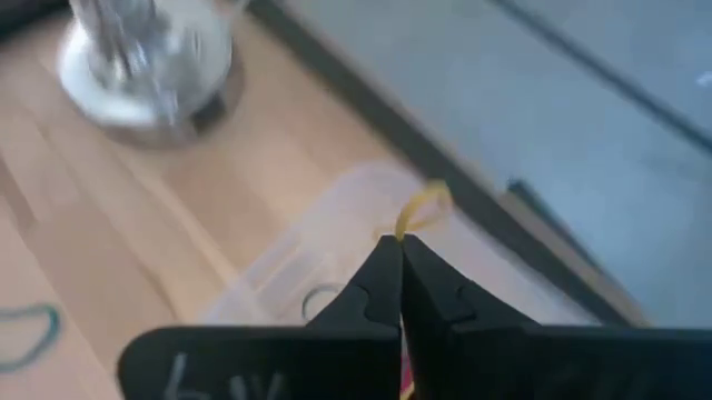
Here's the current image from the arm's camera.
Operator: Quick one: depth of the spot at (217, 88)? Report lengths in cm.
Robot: Roughly 26 cm
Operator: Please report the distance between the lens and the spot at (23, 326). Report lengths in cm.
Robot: Roughly 23 cm
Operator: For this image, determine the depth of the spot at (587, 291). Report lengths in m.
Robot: Roughly 0.24 m
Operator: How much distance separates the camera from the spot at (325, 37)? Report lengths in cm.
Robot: Roughly 32 cm
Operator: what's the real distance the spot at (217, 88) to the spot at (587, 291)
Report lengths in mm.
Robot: Roughly 297 mm
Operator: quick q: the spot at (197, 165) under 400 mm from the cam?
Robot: Yep
